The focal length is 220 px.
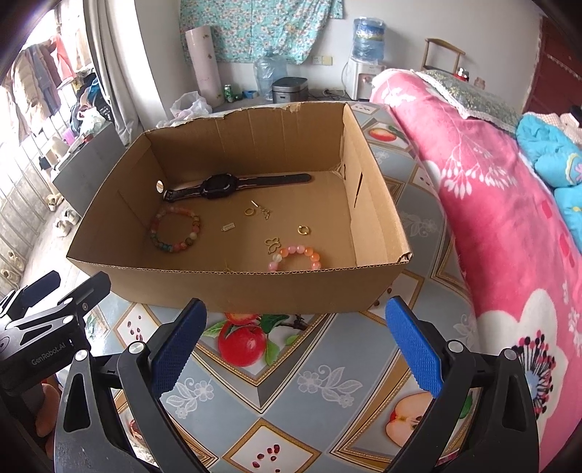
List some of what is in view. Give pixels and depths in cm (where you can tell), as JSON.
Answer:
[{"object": "table", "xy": [327, 382], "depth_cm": 17.0}, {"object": "black watch", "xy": [222, 186], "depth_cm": 29.3}, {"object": "pink-orange bead bracelet", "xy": [295, 257]}, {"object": "open cardboard box", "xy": [255, 287], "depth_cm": 13.9}, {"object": "multicoloured bead bracelet", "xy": [175, 230]}, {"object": "bed", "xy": [509, 218]}]

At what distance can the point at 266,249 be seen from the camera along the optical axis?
0.820 ft

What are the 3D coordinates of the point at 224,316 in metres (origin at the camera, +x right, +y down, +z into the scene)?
(-0.074, 0.079, 0.211)

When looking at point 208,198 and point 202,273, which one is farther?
point 208,198

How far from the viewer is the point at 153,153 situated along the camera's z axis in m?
0.271

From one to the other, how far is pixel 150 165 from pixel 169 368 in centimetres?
31.1

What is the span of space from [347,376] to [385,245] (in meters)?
0.124

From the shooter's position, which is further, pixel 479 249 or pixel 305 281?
pixel 479 249

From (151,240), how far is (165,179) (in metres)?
0.111

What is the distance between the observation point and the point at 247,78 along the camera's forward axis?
1.543 meters

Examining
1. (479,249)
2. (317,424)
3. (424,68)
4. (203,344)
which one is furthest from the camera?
(424,68)

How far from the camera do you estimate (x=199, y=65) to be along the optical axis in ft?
4.046

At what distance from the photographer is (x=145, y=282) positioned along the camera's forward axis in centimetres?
14.3

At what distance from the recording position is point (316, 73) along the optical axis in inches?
59.87

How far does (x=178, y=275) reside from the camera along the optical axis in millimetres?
123

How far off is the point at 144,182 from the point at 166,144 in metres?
0.062

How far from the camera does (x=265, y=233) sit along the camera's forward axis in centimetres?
26.3

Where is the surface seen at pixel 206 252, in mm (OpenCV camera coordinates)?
(-109, 17, 251)
